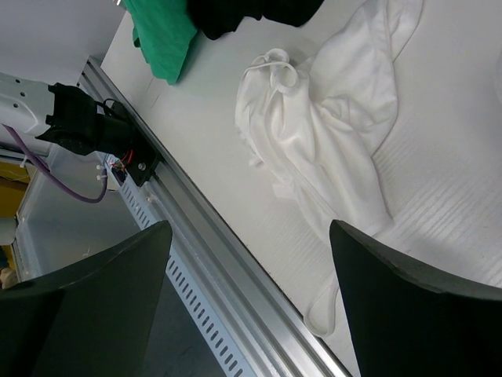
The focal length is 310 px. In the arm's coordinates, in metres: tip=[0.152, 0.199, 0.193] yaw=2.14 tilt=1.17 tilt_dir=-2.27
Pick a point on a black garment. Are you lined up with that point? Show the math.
Black garment: at (216, 17)
Spot straight below the gripper: (361, 238)
Error right in the image ~ -0.171 m
Error up in the image ~ 0.315 m
Image right, in the arm's axes = (cos(yaw), sin(yaw)) = (cos(2.14), sin(2.14)) = (-0.539, 0.842)
Image up, in the arm's axes = (-sin(yaw), cos(yaw)) = (-0.842, -0.539)
Move = error right * image right + error up * image up = -0.171 * (-0.539, 0.842) + 0.315 * (-0.842, -0.539) = (-0.173, -0.314) m
New position = tip + move = (0.152, 0.199) + (-0.173, -0.314) = (-0.021, -0.115) m
Distance to move = sqrt((-0.173)**2 + (-0.314)**2) = 0.359 m
Lined up (within 0.02 m)? 0.359 >= 0.02, so no
